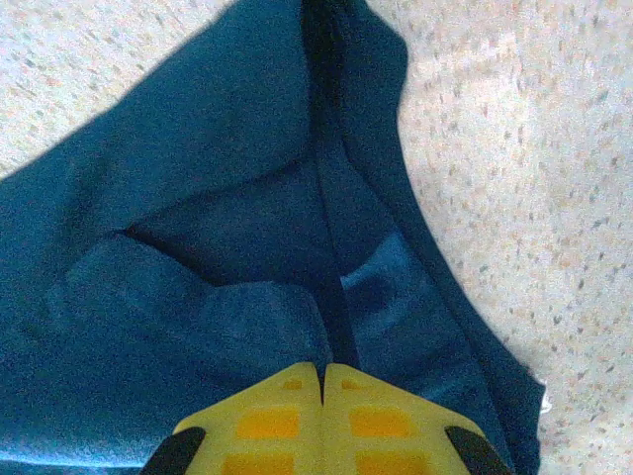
Query: camera distance: point (389,331) less than point (49,127)?
a) Yes
b) No
Result: a
Query: Point (93,85) is further than point (385,154) by how much?
a) 2.6 centimetres
b) 1.2 centimetres
Result: a
Query: Relative to the camera, is point (148,309) nearer than point (510,374)?
a) Yes
b) No
Result: b
Query: camera to point (540,422) distance pls
a) 41.5 centimetres
b) 15.8 centimetres
c) 25.6 centimetres
d) 9.7 centimetres
Result: b
Query: How far is it from point (148,309) over to point (540,422)?
a) 18.0 centimetres
b) 8.9 centimetres
c) 4.4 centimetres
d) 36.4 centimetres
Result: a
Query: Between point (510,374) and point (49,127), how far is it?
a) 42.1 centimetres
b) 72.2 centimetres
c) 24.6 centimetres
Result: c
Query: How far from point (385,154) is point (93,85)?
a) 14.6 centimetres
b) 7.2 centimetres
c) 29.6 centimetres
d) 3.5 centimetres
Result: a
